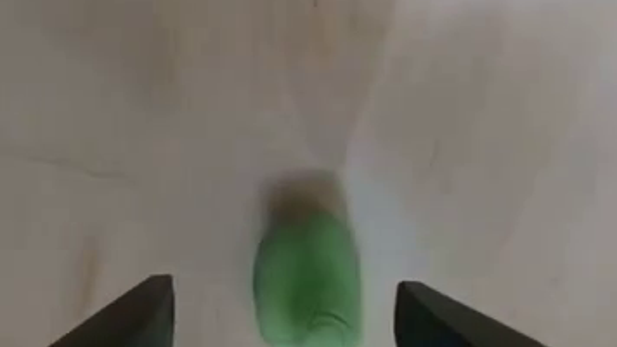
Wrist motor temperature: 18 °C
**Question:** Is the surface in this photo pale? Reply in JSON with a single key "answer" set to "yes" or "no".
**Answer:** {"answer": "yes"}

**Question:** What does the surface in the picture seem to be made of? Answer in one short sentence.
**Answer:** It seems to be made of wood.

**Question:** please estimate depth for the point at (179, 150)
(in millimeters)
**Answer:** 140 millimeters

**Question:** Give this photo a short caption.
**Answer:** Green object between dark gripper fingers

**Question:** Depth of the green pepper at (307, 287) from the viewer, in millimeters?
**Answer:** 133 millimeters

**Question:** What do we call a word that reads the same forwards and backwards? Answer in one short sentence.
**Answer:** It is called a palindrome.

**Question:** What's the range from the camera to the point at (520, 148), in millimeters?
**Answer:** 139 millimeters

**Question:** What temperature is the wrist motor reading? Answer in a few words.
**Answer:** 18 °C

